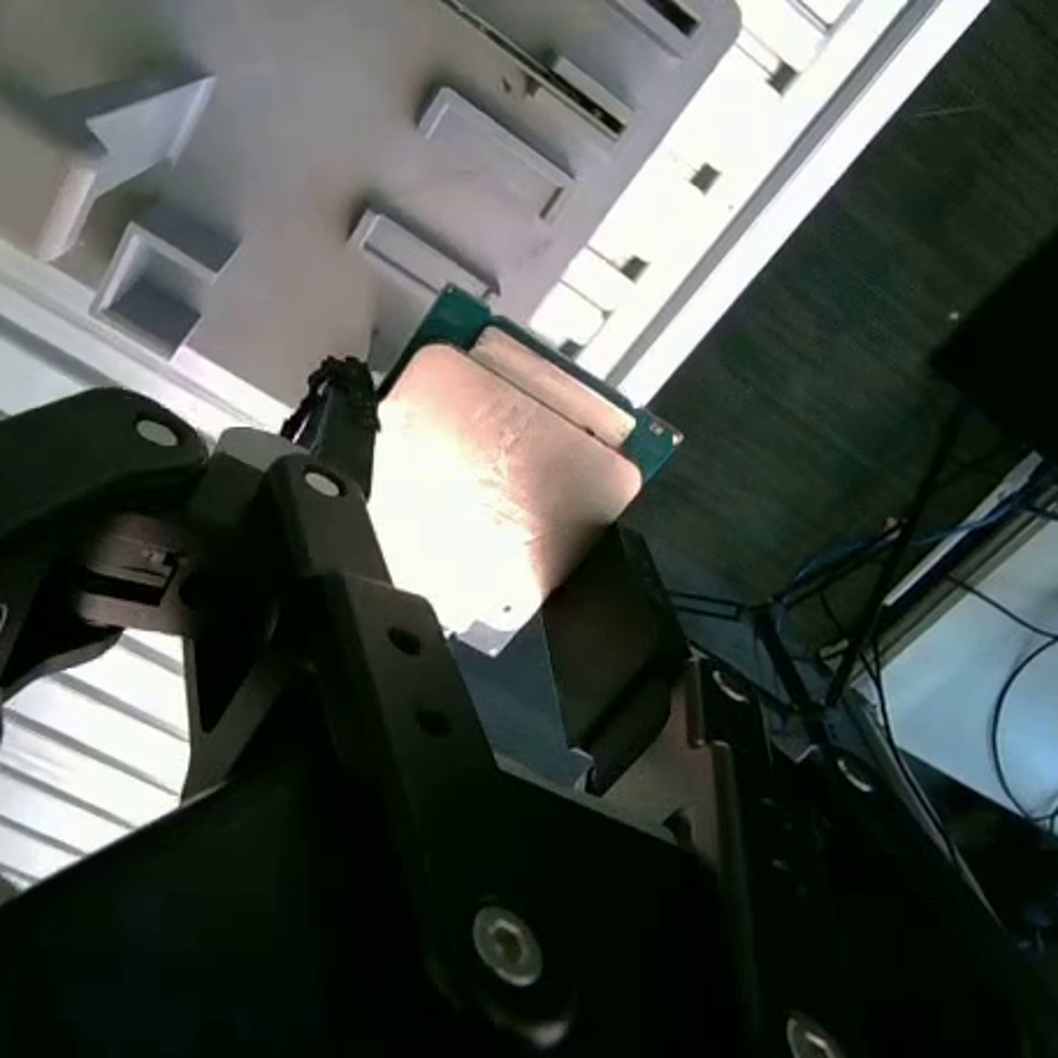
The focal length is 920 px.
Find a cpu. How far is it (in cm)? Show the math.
Position in the image: (495, 486)
Opposite edges: (378, 409), (585, 546)
Apparent size = √((585 − 378)² + (546 − 409)²) = 248 px
Actual size ≈ 4.2 cm
Depth = focal length × actual size / apparent size = 920 × 4.2 / 248 = 15.6 cm
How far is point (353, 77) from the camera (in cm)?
31.4
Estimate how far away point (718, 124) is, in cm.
32.4
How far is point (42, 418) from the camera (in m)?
0.100
